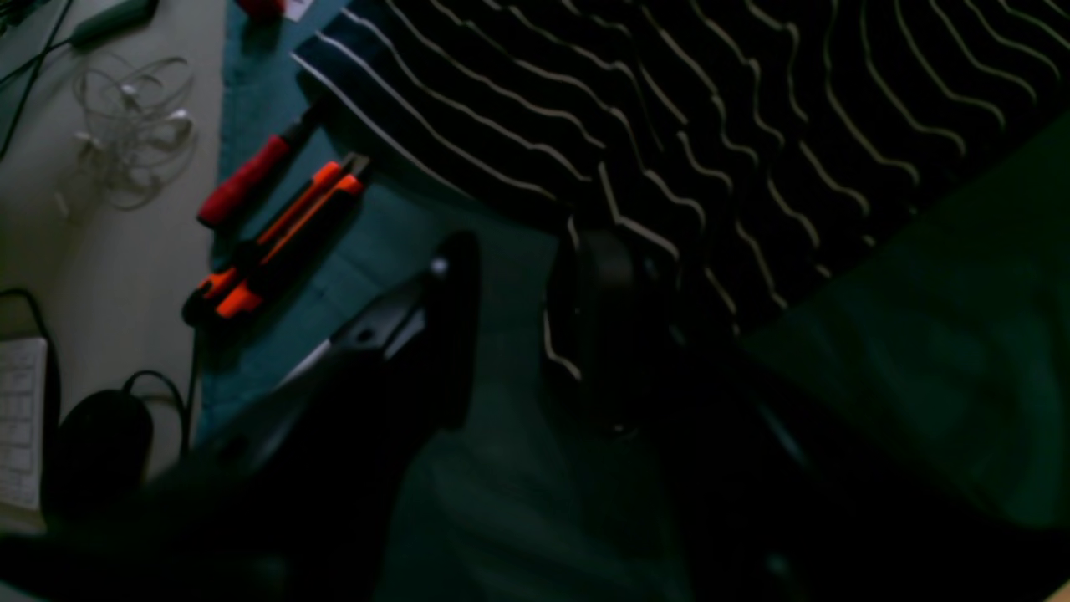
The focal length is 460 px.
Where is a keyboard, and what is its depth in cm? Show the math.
Location: (20, 352)
Edges: (23, 339), (23, 507)
Size in pixels = 507 - 339 = 168 px
True size ≈ 11.7 cm
Distance = focal length · true size / size in pixels = 460 · 11.7 / 168 = 32.0 cm
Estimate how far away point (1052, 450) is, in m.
0.192
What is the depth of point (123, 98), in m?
0.395
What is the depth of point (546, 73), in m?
0.299
